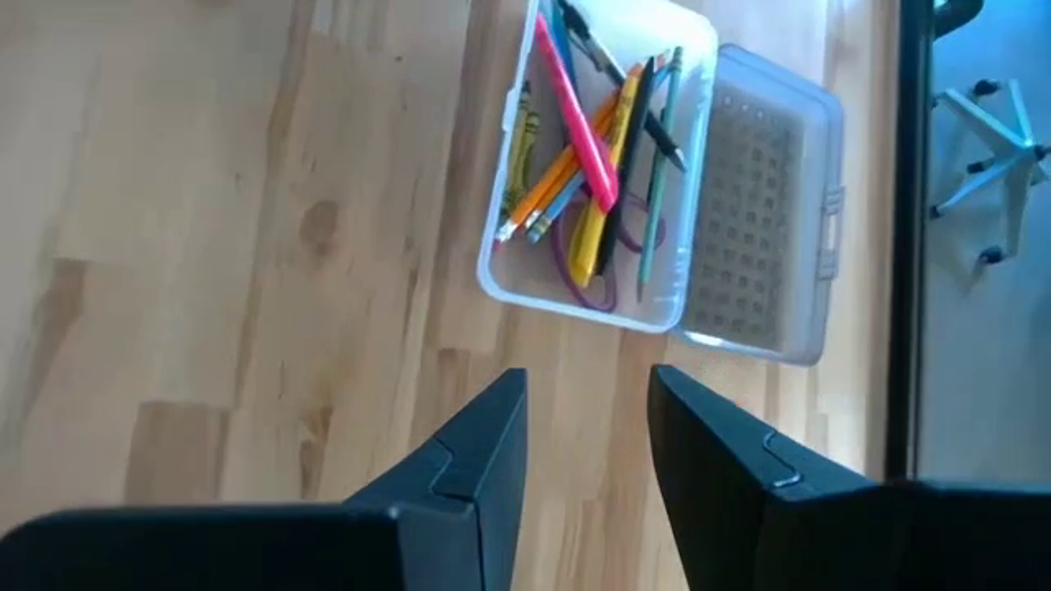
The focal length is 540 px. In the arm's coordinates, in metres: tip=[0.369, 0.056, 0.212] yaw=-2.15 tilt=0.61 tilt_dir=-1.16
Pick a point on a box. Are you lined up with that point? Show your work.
Box: at (600, 164)
Going straight down, the gripper lands at: (414, 378)
Offset right in the picture ≈ 0.102 m
Offset up in the picture ≈ 0.130 m
Picture right, in the arm's axes = (cos(yaw), sin(yaw)) = (cos(-2.15), sin(-2.15)) = (-0.547, -0.837)
Picture up, in the arm's axes = (-sin(yaw), cos(yaw)) = (0.837, -0.547)
Move = offset right × picture right + offset up × picture up = 0.102 × (-0.547, -0.837) + 0.130 × (0.837, -0.547) = (0.053, -0.156) m
New position = tip + move = (0.369, 0.056) + (0.053, -0.156) = (0.422, -0.100) m
Distance to move = √(0.053² + (-0.156)²) = 0.165 m
Lined up (within 0.02 m)? 0.165 ≥ 0.02, so no
